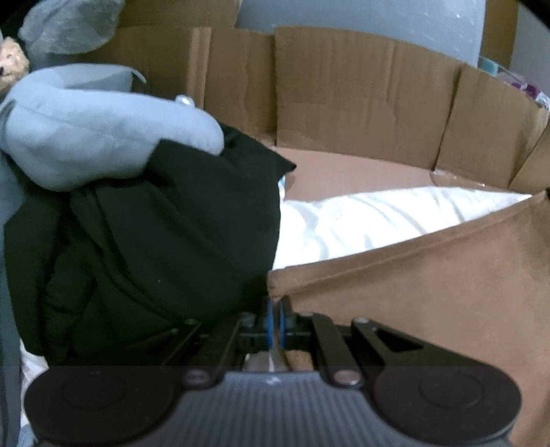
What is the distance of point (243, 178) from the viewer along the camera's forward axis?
0.721 ft

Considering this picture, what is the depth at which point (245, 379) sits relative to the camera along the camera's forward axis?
5.6cm

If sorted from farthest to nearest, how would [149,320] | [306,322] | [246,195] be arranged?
[246,195] > [149,320] > [306,322]

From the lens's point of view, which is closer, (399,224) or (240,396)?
(240,396)

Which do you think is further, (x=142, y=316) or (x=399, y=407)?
(x=142, y=316)

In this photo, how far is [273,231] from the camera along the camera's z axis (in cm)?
21.4

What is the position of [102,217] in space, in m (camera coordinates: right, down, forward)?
(-0.143, -0.012, 0.174)

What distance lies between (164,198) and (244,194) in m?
0.067

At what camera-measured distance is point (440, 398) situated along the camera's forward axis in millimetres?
40

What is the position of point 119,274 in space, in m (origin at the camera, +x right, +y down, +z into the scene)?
(-0.118, 0.032, 0.163)

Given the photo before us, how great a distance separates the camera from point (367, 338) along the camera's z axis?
7.5 cm

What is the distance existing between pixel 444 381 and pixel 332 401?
0.030 m

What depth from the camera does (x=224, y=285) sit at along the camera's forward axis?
0.177m

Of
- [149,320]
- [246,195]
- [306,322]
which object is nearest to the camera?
[306,322]

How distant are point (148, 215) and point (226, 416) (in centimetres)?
17.4

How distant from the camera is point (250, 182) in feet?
0.728

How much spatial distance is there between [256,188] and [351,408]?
0.197 meters

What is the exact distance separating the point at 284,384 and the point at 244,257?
0.139m

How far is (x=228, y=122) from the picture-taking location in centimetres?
32.5

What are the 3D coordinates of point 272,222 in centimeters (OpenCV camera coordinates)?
(-0.2, -0.8, 21.6)

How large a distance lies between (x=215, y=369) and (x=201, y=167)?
174 millimetres

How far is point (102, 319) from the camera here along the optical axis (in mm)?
157

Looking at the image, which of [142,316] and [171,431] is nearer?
[171,431]
